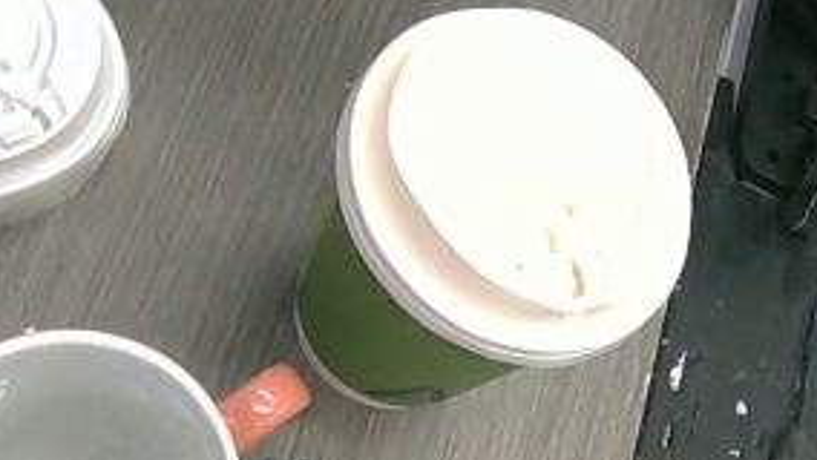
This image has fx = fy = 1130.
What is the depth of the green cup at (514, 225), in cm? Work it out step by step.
Real size ≈ 8.3 cm
Opposite edges: (337, 178), (679, 270)
Size in pixels = √((679 − 337)² + (270 − 178)²) = 354 px
Depth = focal length × real size / size in pixels = 1130 × 8.3 / 354 = 26.5 cm
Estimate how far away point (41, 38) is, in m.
0.311
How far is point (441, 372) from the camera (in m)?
0.294
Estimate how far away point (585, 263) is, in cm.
25.8
